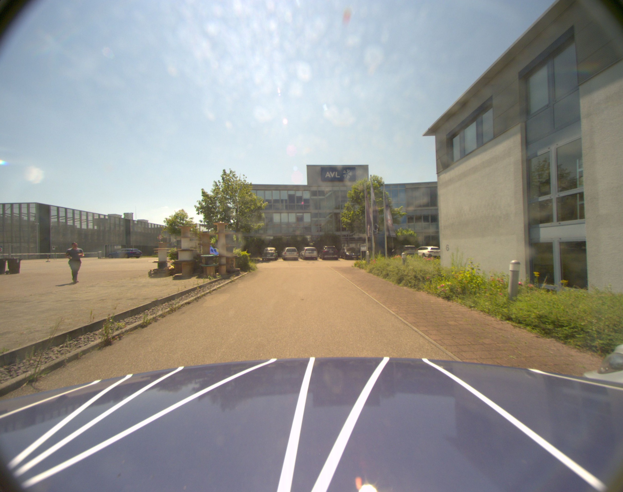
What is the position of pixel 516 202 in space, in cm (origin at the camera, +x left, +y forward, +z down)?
(-815, 877, -185)

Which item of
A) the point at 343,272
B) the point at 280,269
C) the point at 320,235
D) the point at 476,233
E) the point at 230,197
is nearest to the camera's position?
the point at 476,233

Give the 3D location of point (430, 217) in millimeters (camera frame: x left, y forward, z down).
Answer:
(-19004, 35191, -4969)

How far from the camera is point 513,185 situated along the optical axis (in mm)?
8834

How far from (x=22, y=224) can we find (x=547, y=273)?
2407 inches

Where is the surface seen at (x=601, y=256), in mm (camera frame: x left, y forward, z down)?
(-8165, 6178, 234)

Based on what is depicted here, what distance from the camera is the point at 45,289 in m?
8.84

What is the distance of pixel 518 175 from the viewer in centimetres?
859

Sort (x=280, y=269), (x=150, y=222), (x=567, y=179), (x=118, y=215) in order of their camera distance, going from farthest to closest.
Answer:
(x=150, y=222)
(x=118, y=215)
(x=280, y=269)
(x=567, y=179)

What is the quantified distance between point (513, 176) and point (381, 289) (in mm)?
7132

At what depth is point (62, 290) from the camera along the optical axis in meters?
8.49

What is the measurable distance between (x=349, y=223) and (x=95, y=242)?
51.4 meters

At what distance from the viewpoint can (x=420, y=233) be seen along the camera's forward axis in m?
35.5

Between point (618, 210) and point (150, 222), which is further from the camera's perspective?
point (150, 222)

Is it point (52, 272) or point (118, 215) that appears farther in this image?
point (118, 215)

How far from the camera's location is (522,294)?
205 inches

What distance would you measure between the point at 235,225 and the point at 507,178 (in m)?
23.0

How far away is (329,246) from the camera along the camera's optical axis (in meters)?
31.0

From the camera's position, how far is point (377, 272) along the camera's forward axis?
10855mm

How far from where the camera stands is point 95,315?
525 cm

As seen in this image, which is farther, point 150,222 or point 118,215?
point 150,222

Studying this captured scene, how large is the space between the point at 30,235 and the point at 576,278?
6084cm

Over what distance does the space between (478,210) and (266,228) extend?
2789 cm
